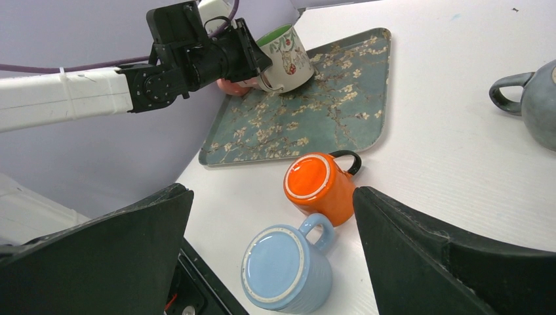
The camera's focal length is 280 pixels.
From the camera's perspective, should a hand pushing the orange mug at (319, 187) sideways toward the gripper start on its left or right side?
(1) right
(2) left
1
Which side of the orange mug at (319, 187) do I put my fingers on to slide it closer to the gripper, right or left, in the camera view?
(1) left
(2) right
2
